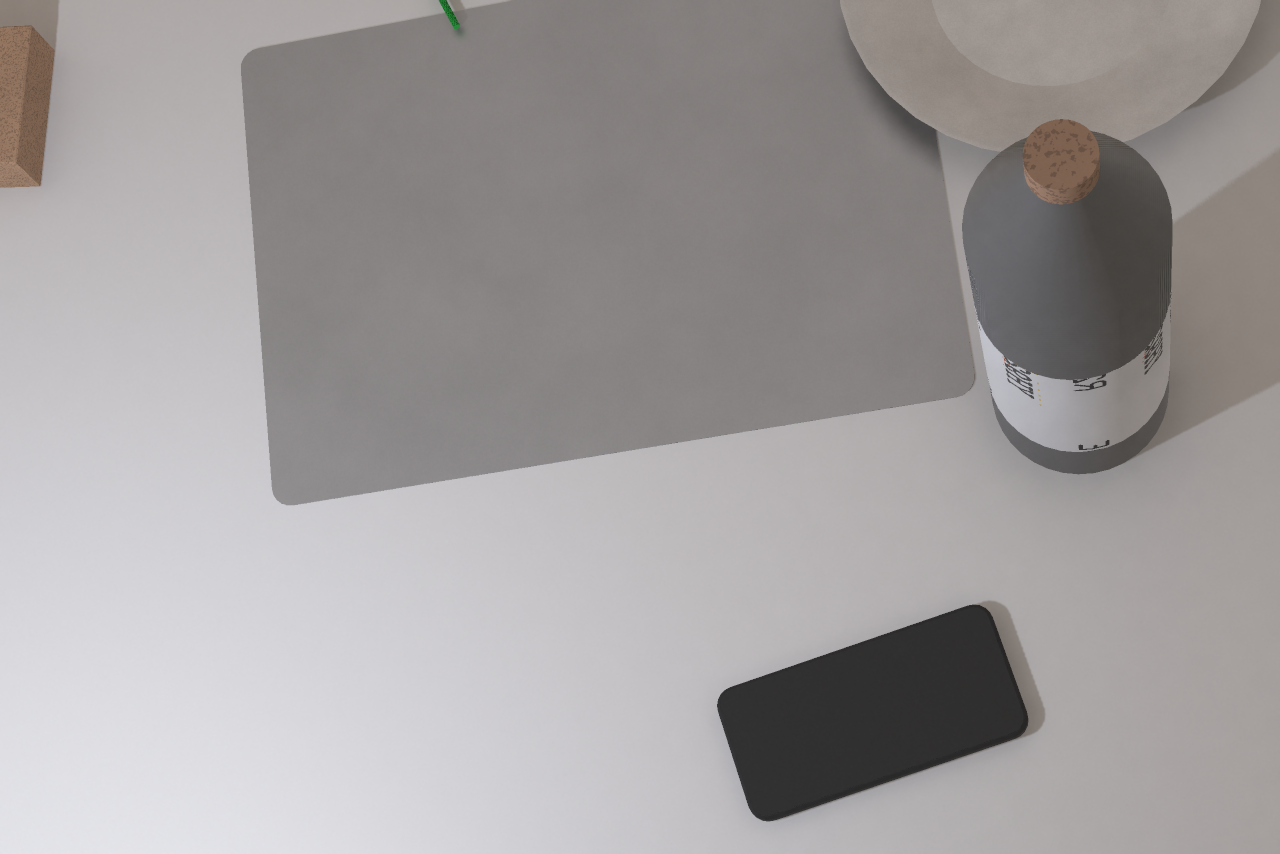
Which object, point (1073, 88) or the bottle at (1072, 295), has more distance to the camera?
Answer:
Point (1073, 88).
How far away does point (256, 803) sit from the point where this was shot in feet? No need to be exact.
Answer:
5 ft.
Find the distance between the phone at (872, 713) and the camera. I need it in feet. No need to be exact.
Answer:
4 ft.
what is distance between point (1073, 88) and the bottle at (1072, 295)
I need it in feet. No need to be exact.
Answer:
1 ft.
